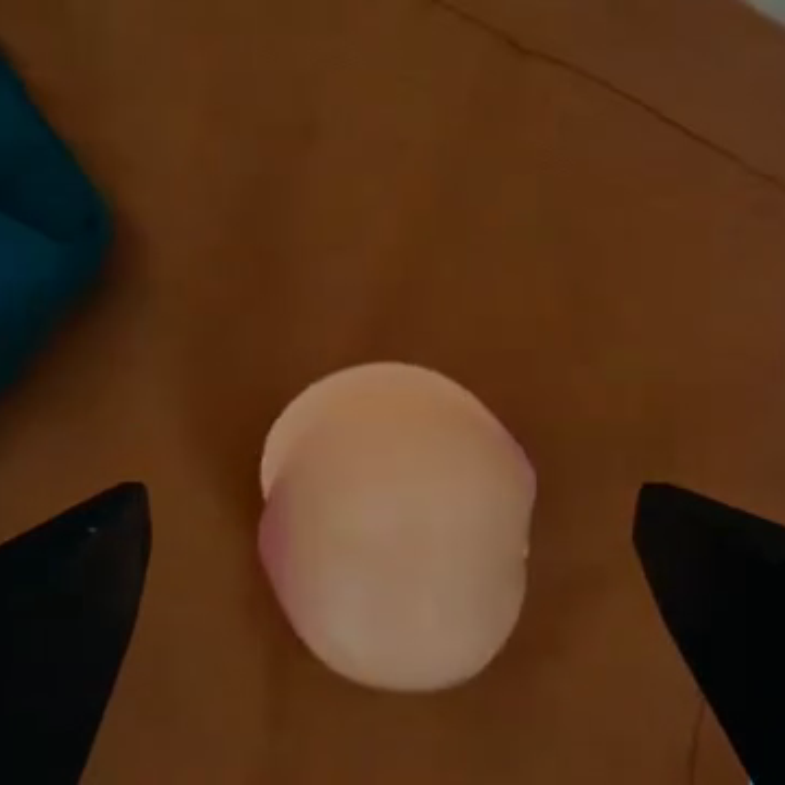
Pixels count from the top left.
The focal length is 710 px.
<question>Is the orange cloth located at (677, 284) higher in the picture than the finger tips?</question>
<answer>yes</answer>
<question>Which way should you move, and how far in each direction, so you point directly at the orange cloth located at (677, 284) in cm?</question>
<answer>6.5 centimeters right, then 2.7 centimeters up</answer>
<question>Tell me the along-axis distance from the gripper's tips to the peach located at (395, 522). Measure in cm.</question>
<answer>approx. 0.6 centimeters</answer>
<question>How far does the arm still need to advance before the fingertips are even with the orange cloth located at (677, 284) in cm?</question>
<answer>approx. 5.6 centimeters</answer>
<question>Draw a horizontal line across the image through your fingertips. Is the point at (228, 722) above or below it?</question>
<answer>below</answer>
